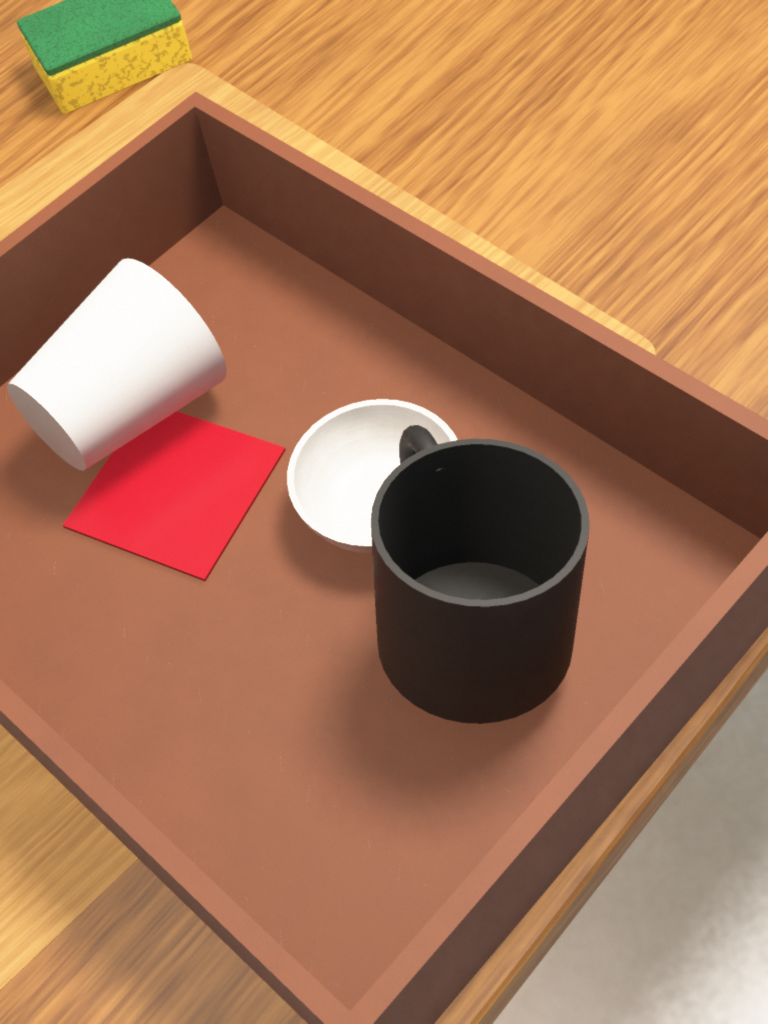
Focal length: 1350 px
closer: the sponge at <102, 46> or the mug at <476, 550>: The mug
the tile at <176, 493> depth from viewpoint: 26.4 inches
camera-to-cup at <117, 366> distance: 25.1 inches
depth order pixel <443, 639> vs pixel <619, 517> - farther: Pixel <619, 517>
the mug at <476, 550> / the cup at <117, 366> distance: 7.5 inches
